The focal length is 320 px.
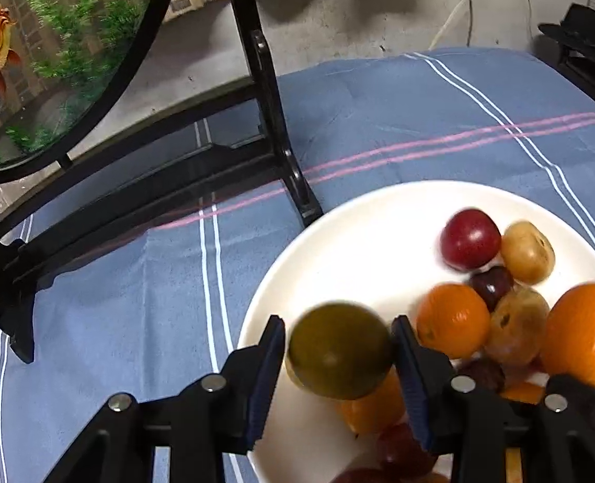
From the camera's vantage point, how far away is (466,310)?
5.83 inches

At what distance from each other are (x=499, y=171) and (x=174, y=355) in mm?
300

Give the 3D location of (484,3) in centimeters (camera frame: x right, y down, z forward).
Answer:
(56.0, -76.1, 67.5)

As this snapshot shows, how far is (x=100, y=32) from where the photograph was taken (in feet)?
0.480

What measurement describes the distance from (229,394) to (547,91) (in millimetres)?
463

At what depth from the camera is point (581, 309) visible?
0.075 m

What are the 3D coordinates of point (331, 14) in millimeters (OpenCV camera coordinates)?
(74, -615, 713)

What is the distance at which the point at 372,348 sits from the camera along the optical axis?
10.0cm

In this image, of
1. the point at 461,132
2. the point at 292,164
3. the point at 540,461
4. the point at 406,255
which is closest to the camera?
the point at 540,461

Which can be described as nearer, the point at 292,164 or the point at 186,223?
the point at 292,164

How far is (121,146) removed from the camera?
21.1cm

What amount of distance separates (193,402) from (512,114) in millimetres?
370

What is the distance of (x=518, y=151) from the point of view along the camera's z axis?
24.0cm

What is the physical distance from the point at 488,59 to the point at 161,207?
46.1 centimetres

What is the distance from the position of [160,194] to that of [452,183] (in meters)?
0.236

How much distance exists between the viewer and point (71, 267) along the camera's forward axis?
0.942 feet

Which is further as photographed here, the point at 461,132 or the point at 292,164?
the point at 461,132

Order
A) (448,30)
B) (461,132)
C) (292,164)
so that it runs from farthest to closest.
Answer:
(448,30) → (461,132) → (292,164)

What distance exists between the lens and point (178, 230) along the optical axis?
28.5 cm

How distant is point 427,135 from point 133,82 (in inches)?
32.30

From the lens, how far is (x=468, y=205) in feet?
0.680

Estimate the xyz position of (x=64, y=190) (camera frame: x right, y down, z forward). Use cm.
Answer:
(-19.6, -4.1, 21.3)
